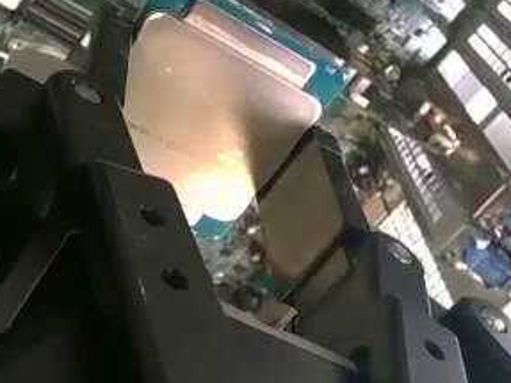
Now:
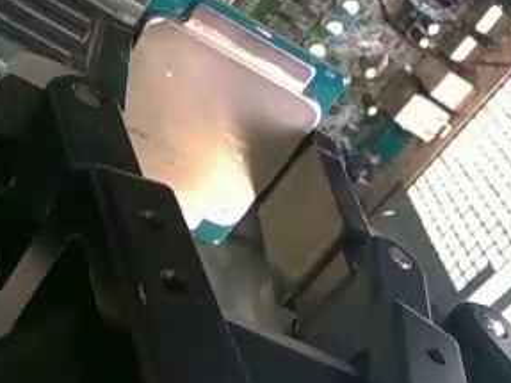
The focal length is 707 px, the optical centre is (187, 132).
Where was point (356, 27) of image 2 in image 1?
hidden
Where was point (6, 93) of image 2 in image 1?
on the gripper
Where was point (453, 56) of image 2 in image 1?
hidden
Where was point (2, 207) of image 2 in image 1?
on the gripper
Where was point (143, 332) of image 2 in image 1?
on the gripper
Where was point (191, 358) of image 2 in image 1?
on the gripper
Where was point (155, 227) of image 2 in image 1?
on the gripper
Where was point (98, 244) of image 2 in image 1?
on the gripper
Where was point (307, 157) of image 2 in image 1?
on the gripper
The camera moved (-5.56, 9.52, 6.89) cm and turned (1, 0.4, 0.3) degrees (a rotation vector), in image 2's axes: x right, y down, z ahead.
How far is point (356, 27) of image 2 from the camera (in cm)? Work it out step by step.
Same point in image 1: hidden, so can't triangulate
Estimated depth ≈ 34.7 cm
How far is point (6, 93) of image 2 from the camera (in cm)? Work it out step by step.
Same point in image 1: it moves with the camera, so can't triangulate
Estimated depth ≈ 11.1 cm
